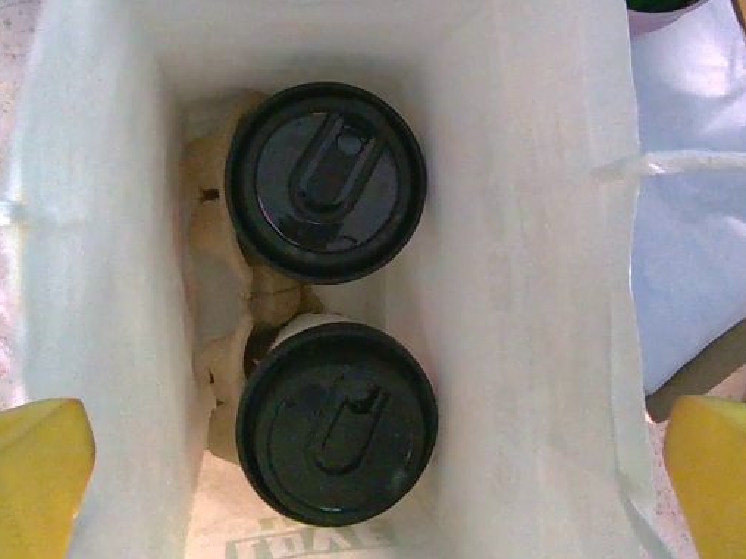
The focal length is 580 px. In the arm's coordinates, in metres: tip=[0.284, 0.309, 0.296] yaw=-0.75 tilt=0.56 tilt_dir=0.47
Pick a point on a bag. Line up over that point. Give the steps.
Bag: pixel (514, 77)
Going straight down, the gripper lands at: (290, 304)
Offset right in the picture ~ 0.055 m
Offset up in the picture ~ 0.079 m
Picture right, in the arm's axes = (cos(yaw), sin(yaw)) = (cos(-0.75), sin(-0.75)) = (0.732, -0.682)
Picture up, in the arm's axes = (-sin(yaw), cos(yaw)) = (0.682, 0.732)
Move = offset right * picture right + offset up * picture up = 0.055 * (0.732, -0.682) + 0.079 * (0.682, 0.732) = (0.094, 0.020) m
Goal = tip + move = (0.284, 0.309) + (0.094, 0.020) = (0.378, 0.329) m
Distance to move = sqrt(0.094**2 + 0.020**2) = 0.096 m
Lined up already (within 0.02 m)? 0.096 >= 0.02, so no
